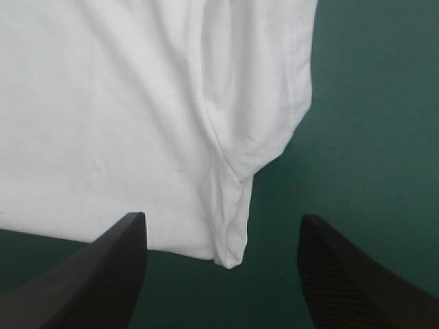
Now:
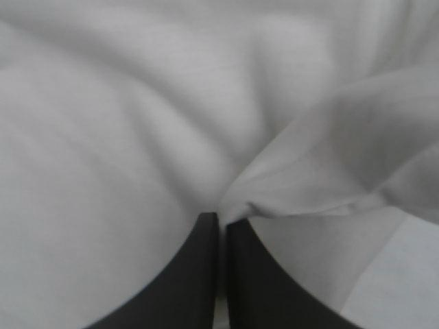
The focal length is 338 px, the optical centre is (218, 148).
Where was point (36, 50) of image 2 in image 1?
out of view
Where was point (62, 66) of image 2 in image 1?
out of view
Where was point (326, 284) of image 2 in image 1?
[185, 69]
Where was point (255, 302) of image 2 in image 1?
on the gripper
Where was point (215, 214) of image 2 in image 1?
on the gripper
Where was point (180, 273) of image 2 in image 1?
on the gripper
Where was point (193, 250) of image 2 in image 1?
on the gripper
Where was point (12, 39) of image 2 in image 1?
out of view
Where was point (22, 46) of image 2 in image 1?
out of view
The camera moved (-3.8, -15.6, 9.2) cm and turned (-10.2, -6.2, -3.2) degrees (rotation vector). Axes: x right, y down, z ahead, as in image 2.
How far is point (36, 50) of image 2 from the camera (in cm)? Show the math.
Same point in image 1: out of view, so can't triangulate
Depth ≈ 14.4 cm
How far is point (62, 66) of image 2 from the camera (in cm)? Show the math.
Same point in image 1: out of view, so can't triangulate
Depth ≈ 14.4 cm
